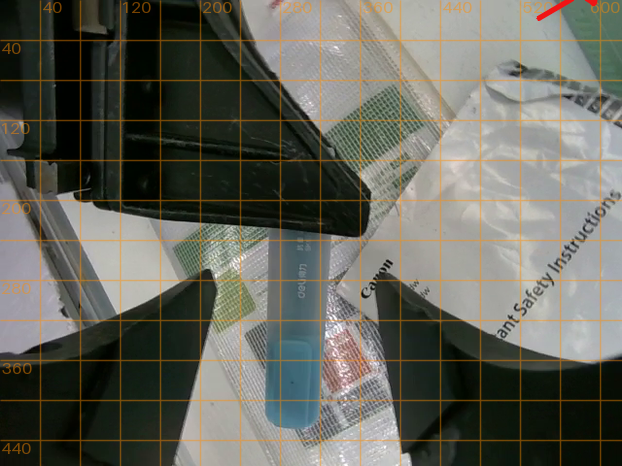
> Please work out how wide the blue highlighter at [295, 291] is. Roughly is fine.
Somewhere near 2cm.
